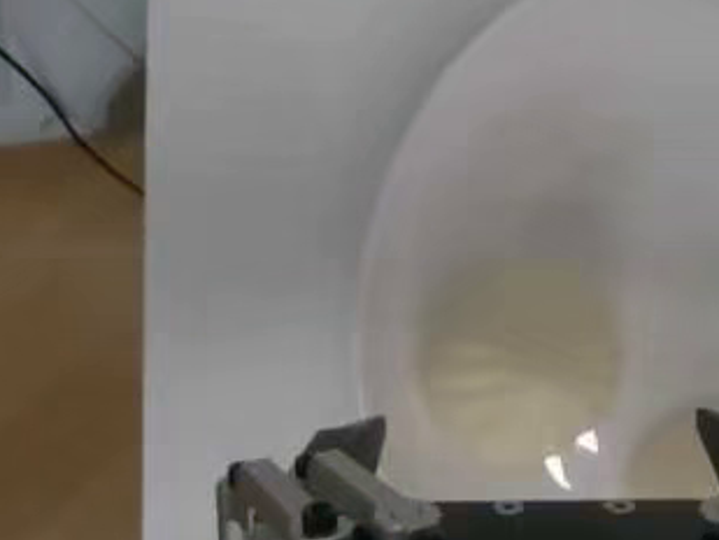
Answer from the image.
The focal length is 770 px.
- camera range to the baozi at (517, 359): 30.9cm
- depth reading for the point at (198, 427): 32.6cm
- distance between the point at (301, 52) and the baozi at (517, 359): 15.0cm
